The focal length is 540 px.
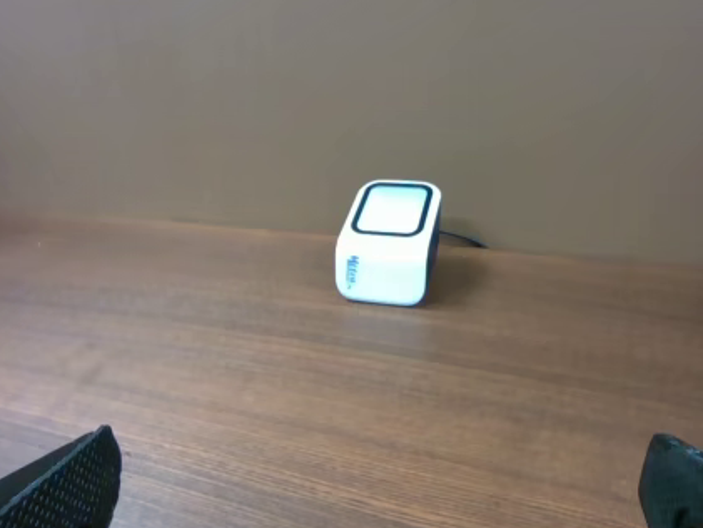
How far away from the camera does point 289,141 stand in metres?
0.670

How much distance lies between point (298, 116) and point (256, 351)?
0.311m

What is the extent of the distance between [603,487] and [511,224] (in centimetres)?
35.4

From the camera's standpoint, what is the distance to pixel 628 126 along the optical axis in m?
0.530

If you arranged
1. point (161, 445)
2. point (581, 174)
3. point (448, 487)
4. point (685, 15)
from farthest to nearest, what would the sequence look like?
point (581, 174)
point (685, 15)
point (161, 445)
point (448, 487)

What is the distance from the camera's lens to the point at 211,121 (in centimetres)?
69.7

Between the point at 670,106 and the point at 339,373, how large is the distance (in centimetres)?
40.8

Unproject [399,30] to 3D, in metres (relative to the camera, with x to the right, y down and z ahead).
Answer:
(0.052, -0.247, 0.569)

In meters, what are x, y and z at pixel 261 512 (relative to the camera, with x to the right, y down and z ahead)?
(-0.052, 0.143, 0.316)

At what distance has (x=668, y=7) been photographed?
0.476m

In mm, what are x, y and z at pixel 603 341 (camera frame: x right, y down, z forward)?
(215, 66, 449)

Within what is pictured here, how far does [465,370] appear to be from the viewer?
428mm

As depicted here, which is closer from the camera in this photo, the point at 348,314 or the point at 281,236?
the point at 348,314

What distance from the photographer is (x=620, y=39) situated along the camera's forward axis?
500mm

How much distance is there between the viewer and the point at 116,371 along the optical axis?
45.9 cm

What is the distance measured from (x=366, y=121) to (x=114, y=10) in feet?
1.134

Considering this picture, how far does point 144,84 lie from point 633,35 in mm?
574

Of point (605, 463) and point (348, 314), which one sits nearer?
point (605, 463)

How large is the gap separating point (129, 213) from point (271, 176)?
25.3cm

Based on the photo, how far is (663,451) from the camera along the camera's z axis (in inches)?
3.37

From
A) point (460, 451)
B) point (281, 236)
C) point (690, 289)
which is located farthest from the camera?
point (281, 236)

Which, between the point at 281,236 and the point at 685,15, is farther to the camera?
the point at 281,236

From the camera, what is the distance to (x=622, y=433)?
0.353 metres
